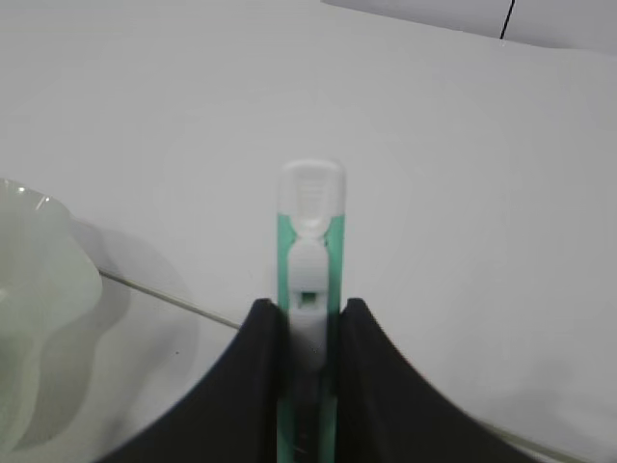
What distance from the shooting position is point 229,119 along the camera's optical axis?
455 mm

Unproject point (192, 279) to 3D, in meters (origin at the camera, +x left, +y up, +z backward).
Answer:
(0.075, -0.042, -0.300)

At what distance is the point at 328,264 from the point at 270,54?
51.7 centimetres

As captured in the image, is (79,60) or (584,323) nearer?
(584,323)

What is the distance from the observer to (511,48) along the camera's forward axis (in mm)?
635

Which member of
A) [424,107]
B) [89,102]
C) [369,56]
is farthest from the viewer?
[369,56]

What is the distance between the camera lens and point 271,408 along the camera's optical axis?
3.58 inches

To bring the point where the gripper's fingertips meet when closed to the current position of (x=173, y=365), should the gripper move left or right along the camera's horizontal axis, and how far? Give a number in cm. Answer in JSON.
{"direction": "left", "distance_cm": 7.2}

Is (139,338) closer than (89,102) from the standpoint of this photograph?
Yes

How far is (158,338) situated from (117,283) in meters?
0.052

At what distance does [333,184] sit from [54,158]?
35.6 centimetres

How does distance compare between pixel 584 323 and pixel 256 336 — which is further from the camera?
pixel 584 323

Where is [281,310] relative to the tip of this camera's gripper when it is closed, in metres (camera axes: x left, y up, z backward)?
(0.006, 0.003, 0.012)

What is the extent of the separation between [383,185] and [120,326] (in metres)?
0.223

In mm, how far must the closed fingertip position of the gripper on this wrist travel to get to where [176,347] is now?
167

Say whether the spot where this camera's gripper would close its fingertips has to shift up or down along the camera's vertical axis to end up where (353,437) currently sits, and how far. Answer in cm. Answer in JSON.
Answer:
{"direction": "down", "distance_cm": 1.8}

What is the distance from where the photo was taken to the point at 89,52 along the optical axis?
0.551m

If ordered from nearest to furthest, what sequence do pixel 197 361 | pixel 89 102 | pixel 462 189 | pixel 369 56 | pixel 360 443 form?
pixel 360 443, pixel 197 361, pixel 462 189, pixel 89 102, pixel 369 56

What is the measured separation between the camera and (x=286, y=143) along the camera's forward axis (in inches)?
16.93

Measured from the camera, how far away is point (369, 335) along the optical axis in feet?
0.314

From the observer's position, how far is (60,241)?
0.255 metres

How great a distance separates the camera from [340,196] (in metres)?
0.110

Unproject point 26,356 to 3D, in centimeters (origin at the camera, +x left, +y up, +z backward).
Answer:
(14.5, -7.3, -24.4)

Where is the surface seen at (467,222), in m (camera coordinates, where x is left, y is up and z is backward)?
(-0.118, -0.007, -0.359)

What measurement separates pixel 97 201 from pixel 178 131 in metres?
0.110

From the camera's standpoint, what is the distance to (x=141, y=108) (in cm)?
46.1
